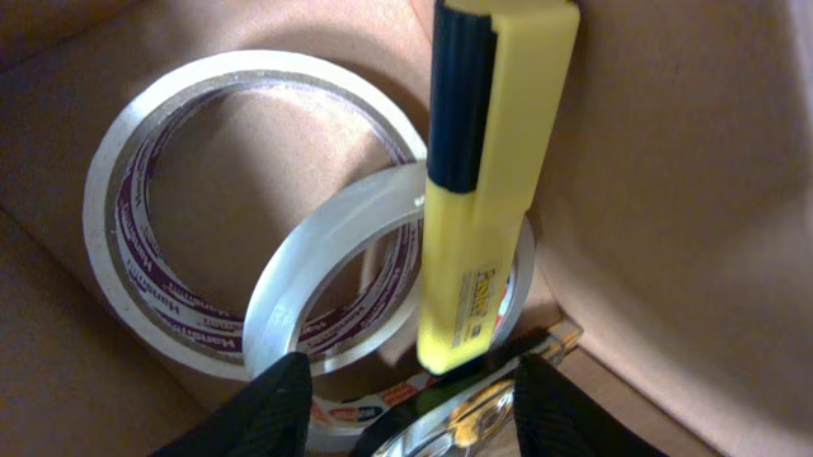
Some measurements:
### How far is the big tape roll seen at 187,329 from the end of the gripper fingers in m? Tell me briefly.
About 0.066m straight-line.

